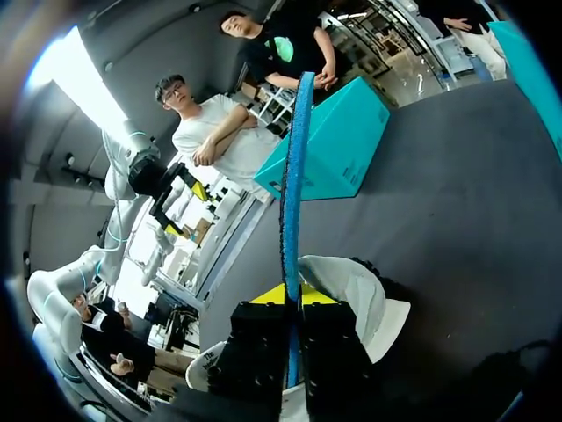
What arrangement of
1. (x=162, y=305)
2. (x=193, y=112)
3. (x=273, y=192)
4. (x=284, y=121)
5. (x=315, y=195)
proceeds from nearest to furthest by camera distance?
1. (x=315, y=195)
2. (x=273, y=192)
3. (x=193, y=112)
4. (x=162, y=305)
5. (x=284, y=121)

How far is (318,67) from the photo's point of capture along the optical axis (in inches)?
33.04

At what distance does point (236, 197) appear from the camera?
6.117ft

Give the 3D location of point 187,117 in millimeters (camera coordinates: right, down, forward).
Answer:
(-630, -580, 834)

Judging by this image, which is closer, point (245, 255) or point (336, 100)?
point (336, 100)

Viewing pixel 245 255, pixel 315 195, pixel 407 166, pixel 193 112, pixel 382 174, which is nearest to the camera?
pixel 407 166

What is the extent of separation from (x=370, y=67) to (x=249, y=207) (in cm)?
507.6

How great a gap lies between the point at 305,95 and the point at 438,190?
0.743 feet

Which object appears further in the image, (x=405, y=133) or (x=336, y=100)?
(x=336, y=100)

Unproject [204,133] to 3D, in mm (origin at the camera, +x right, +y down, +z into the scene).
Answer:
(-489, -448, 837)

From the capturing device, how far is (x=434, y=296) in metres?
0.135

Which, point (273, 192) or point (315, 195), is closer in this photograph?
point (315, 195)

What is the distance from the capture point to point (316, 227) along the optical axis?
0.396 m

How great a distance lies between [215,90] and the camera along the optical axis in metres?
3.915

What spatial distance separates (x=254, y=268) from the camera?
530 mm

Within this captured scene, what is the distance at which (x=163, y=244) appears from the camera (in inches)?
50.79

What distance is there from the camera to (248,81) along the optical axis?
3.648m

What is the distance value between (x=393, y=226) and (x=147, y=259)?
1997 millimetres

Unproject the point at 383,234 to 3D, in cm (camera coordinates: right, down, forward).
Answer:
(12.6, 2.5, 24.2)

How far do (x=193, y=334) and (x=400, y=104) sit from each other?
5.829 metres

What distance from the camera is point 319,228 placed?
0.385 meters

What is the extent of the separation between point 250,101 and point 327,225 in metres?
5.336

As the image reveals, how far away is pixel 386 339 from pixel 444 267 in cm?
9.6
